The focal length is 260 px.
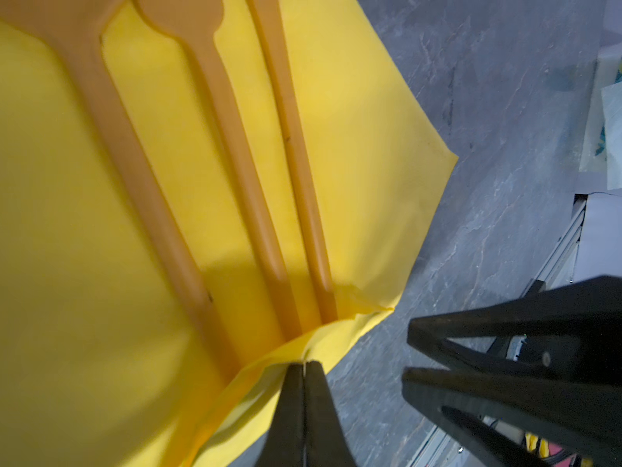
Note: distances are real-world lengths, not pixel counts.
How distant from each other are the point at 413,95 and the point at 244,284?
11.9 cm

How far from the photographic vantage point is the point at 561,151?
12.57 inches

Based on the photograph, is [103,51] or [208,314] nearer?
[103,51]

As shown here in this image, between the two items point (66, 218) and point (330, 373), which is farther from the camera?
point (330, 373)

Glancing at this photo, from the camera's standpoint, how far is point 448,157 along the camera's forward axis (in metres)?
0.167

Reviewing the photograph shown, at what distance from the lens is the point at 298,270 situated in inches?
4.32

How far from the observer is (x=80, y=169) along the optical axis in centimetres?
6.2

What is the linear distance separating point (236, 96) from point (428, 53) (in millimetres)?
111

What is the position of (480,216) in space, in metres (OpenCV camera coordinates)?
(0.134, -0.012, 0.215)

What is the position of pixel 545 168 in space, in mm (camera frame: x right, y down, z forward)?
(253, -66, 295)

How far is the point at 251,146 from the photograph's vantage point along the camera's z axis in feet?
0.285

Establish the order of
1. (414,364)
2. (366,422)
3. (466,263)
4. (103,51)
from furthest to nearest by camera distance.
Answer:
(466,263) > (414,364) > (366,422) > (103,51)

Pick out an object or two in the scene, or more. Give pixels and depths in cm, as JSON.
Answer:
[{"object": "utensils", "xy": [240, 161], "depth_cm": 8.3}, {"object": "napkin", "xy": [21, 243], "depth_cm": 5.8}]

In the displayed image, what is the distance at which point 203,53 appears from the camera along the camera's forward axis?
71 mm

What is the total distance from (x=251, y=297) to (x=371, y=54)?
10.6 cm

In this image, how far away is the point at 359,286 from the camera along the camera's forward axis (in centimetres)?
13.6

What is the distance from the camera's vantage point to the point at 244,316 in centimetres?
9.8

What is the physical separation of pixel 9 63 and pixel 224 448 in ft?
0.405
